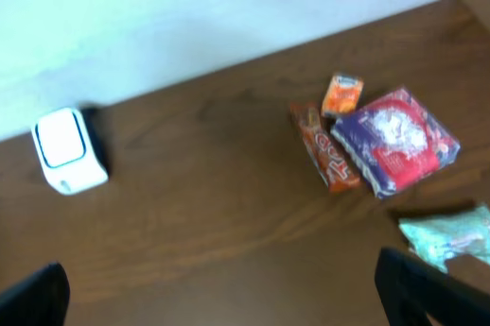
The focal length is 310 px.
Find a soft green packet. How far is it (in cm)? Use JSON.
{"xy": [445, 236], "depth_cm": 39.5}
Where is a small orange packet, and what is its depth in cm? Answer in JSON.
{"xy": [341, 180], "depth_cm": 46.0}
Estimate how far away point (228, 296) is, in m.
0.445
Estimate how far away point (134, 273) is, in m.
0.477
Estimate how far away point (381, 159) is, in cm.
43.3
